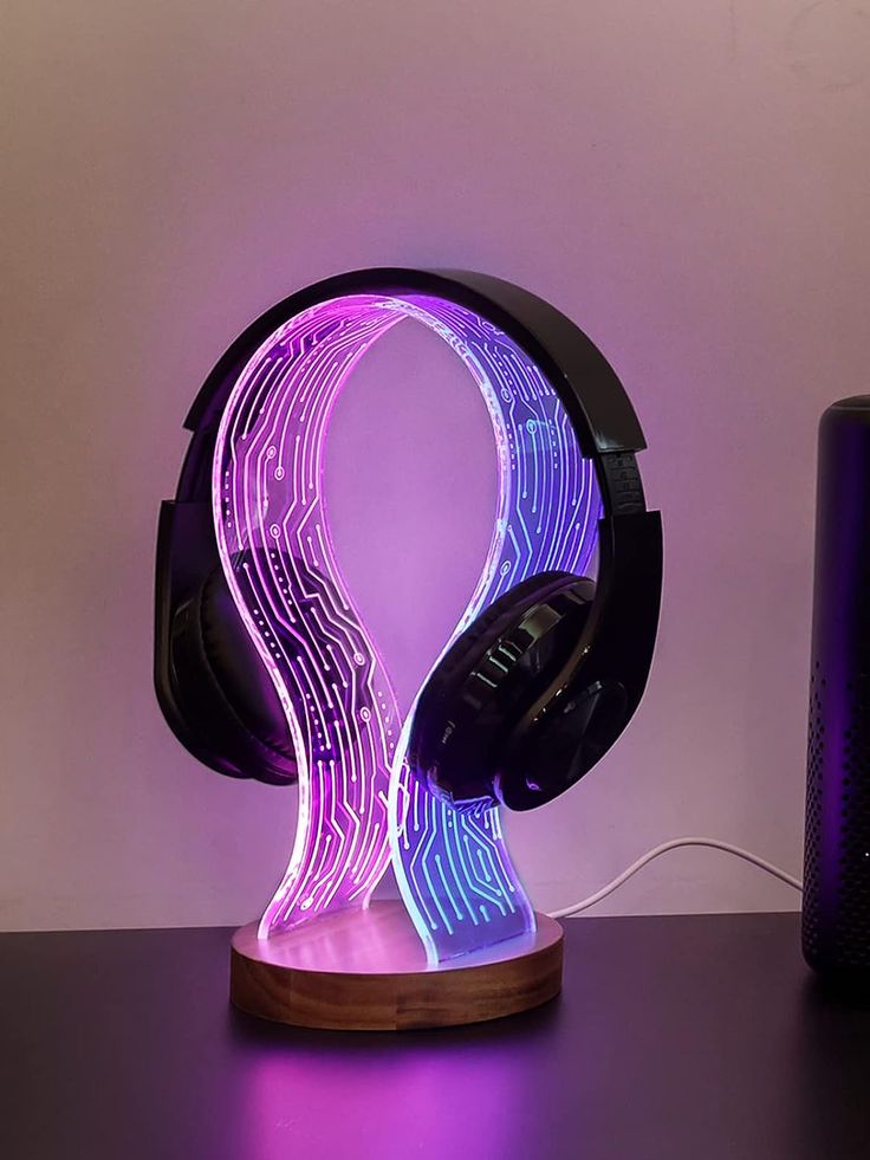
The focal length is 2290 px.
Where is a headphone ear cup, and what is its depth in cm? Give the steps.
Position in the image: (493, 682)
Edges: (429, 779), (566, 574)
Size in pixels = √((566 - 429)² + (779 - 574)²) = 247 px
Actual size ≈ 8.2 cm
Distance from the camera = focal length × actual size / size in pixels = 2290 × 8.2 / 247 = 76.0 cm
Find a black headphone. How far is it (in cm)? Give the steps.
Position in the image: (505, 658)
Edges: (155, 653), (661, 544)
Size in pixels = √((661 - 155)² + (653 - 544)²) = 518 px
Actual size ≈ 17.1 cm
Distance from the camera = focal length × actual size / size in pixels = 2290 × 17.1 / 518 = 75.6 cm
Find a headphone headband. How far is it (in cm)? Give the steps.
Position in the image: (495, 306)
Edges: (222, 356), (623, 388)
Size in pixels = √((623 - 222)² + (388 - 356)²) = 402 px
Actual size ≈ 13.3 cm
Distance from the camera = focal length × actual size / size in pixels = 2290 × 13.3 / 402 = 75.8 cm
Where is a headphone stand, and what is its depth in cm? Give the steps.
Position in the image: (388, 973)
Edges: (229, 973), (560, 976)
Size in pixels = √((560 - 229)² + (976 - 973)²) = 331 px
Actual size ≈ 11.3 cm
Distance from the camera = focal length × actual size / size in pixels = 2290 × 11.3 / 331 = 78.2 cm
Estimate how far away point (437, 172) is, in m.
0.90
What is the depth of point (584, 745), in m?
0.75
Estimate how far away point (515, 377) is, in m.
0.80
